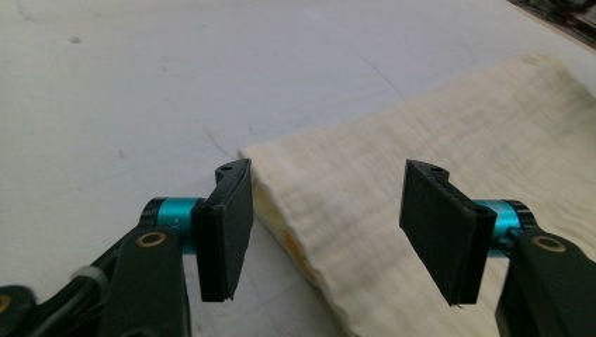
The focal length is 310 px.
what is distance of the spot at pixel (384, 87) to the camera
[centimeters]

23.0 centimeters

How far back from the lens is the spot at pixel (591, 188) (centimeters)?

20.6 centimeters

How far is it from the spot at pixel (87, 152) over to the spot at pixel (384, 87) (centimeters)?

19.3 centimeters

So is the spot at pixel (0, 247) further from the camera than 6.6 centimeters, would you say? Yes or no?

yes

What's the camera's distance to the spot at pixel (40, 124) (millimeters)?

147 millimeters

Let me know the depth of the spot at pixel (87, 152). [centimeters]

14.3 centimeters

